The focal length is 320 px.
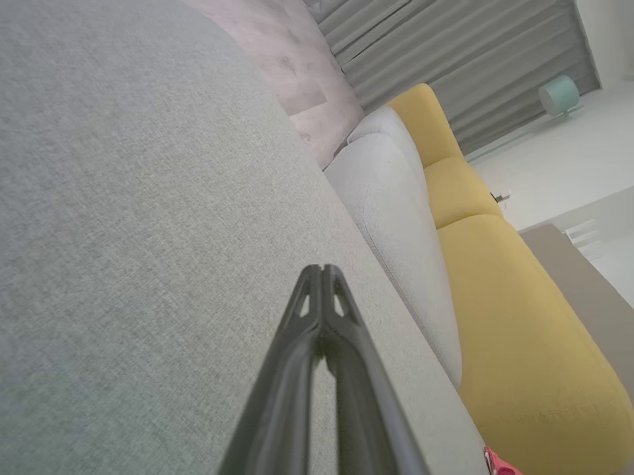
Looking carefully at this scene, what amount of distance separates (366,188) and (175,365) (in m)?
0.683

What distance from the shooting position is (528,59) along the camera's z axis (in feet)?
9.673

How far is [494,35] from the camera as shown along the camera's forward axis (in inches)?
115.10

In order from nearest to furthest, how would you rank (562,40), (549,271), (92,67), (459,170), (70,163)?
(70,163) < (92,67) < (549,271) < (459,170) < (562,40)

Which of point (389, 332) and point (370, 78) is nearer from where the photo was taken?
point (389, 332)

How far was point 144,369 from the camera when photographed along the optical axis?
13.2cm

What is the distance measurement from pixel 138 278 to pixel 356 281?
9.02 inches

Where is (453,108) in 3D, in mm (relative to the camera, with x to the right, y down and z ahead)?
(1374, -1303, 3267)

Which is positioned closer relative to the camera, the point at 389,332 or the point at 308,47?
the point at 389,332

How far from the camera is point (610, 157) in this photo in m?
1.893

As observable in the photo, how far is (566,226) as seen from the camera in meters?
1.720

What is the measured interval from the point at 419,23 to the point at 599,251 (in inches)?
99.16

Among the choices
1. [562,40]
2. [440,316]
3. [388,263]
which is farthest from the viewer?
[562,40]

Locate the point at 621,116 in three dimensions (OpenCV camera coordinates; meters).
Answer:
(2.205, -0.884, 2.251)

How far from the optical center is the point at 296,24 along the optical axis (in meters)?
2.393

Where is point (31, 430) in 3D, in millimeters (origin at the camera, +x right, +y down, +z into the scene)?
(-94, 63, 99)

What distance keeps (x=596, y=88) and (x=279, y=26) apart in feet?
9.882

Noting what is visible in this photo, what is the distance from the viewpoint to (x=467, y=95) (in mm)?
3187

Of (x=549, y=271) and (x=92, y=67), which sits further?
(x=549, y=271)

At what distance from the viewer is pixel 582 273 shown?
1.313m

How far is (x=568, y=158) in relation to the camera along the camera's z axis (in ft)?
7.148

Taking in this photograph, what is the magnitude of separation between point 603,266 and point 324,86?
201.4 centimetres

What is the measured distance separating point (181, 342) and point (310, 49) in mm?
2708
